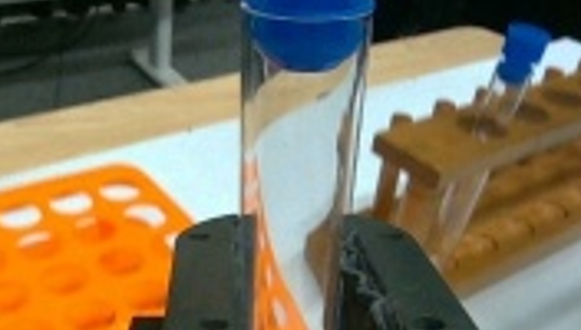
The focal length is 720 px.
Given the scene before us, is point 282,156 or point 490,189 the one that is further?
point 490,189

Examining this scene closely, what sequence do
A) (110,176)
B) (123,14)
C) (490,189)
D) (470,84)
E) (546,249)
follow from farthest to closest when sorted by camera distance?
(123,14) > (470,84) > (490,189) > (546,249) > (110,176)

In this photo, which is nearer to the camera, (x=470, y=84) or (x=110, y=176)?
(x=110, y=176)

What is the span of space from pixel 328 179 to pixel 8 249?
0.219 meters

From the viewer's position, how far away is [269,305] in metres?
0.078

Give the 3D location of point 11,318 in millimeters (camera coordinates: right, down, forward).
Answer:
(-93, 51, 228)

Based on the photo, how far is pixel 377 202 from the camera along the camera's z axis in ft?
1.189

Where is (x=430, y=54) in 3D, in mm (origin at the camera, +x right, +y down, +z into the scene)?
(122, -95, 668)

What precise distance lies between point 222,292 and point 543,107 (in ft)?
0.925

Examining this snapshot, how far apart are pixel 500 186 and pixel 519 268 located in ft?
0.194

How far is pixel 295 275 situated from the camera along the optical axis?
77 millimetres

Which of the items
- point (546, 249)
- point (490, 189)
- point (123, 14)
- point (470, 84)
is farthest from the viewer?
point (123, 14)

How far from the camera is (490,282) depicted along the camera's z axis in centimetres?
35.6

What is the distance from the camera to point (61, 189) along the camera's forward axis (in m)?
0.298

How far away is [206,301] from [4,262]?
20.1 centimetres

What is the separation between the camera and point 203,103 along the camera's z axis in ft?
1.770

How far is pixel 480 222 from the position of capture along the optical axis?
1.248 feet

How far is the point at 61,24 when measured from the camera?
2.272 metres

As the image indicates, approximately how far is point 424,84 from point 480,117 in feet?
0.857

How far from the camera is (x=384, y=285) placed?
0.084 m

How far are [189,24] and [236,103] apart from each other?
1.912m

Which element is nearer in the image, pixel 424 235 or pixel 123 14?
pixel 424 235

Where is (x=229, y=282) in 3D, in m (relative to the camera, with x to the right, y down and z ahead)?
(-0.008, 0.014, 0.087)
